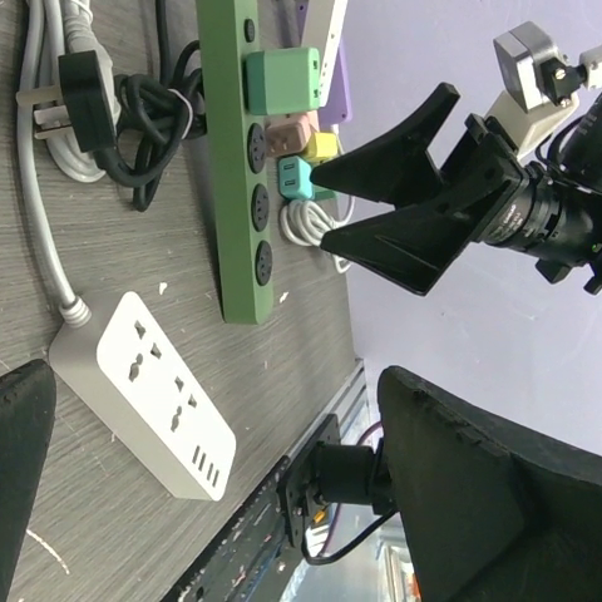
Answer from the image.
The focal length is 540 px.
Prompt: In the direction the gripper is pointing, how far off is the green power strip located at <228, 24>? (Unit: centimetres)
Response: Moving straight along its axis, the tool tip reaches the level of the green power strip located at <228, 24> after 28.8 centimetres.

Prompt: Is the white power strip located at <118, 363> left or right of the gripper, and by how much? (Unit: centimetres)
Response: Measured sideways from the fingers, the position of the white power strip located at <118, 363> is 4.9 centimetres left.

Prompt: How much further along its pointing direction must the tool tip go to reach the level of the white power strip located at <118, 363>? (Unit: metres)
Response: Along where the gripper points, the separation between its tips and the white power strip located at <118, 363> is 0.068 metres.

